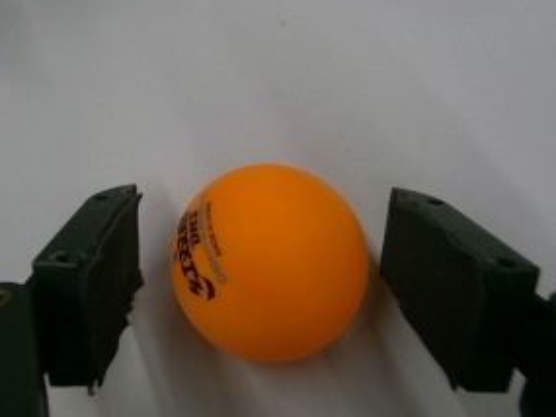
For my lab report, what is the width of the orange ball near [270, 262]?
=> 38 millimeters
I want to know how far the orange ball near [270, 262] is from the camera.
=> 72 millimeters
